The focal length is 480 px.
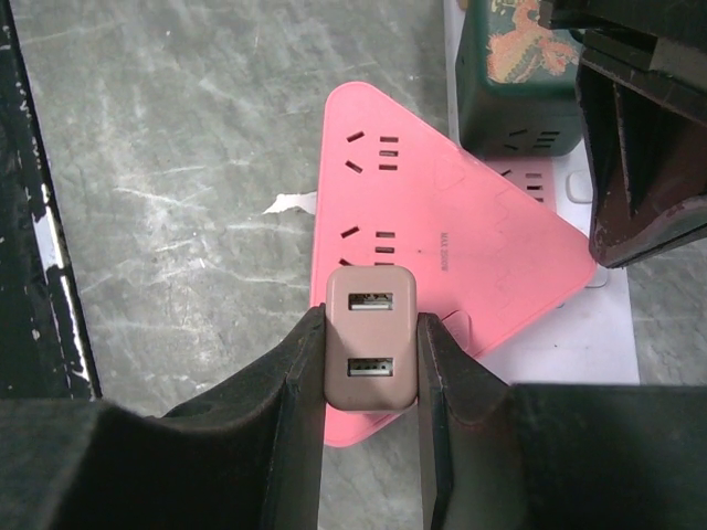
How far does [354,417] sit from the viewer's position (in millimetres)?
171

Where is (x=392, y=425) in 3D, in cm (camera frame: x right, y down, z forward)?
(2.0, 7.9, 23.5)

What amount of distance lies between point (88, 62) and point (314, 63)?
12.9 cm

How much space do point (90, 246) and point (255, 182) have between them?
0.092 metres

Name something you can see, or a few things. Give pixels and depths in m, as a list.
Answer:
- pink power strip (440, 221): 0.191 m
- USB charger plug (370, 370): 0.129 m
- green cube adapter (518, 56): 0.174 m

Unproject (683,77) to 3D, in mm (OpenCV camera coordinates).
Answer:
(66, -37, 89)

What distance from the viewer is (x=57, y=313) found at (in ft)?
0.837

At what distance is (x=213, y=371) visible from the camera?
24.5 centimetres

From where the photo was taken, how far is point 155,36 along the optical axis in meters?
0.288

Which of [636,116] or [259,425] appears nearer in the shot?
[259,425]

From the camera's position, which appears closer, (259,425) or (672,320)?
(259,425)

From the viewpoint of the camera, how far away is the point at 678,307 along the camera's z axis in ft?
0.785

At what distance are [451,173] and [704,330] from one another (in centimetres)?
16.7

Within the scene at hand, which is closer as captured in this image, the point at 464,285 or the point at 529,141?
the point at 464,285

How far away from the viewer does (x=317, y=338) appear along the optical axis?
0.397 feet

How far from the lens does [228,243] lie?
0.851 feet

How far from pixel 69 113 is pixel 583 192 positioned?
0.915 ft

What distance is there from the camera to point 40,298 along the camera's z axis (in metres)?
0.257
